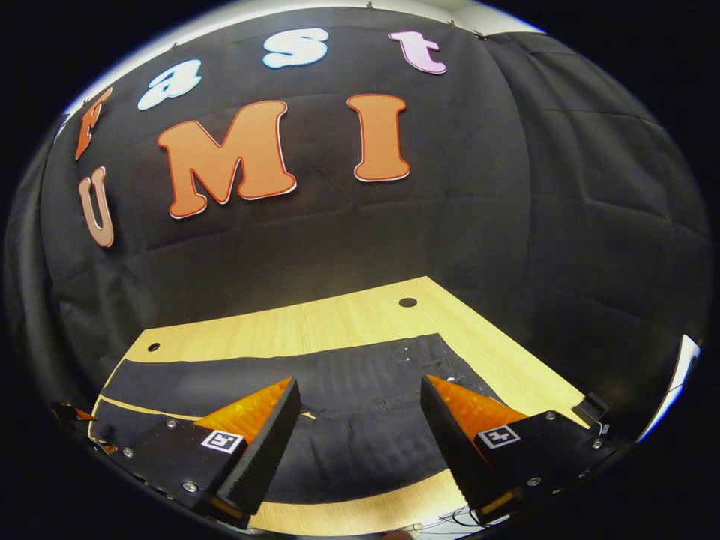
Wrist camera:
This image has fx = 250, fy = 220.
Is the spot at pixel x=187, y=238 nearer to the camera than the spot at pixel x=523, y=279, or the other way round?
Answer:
The spot at pixel x=187, y=238
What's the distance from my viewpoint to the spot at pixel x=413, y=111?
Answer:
513 millimetres
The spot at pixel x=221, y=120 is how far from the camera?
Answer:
398 millimetres
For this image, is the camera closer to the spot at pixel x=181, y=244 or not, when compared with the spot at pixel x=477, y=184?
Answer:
Yep
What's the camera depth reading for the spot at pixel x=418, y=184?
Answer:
616 millimetres
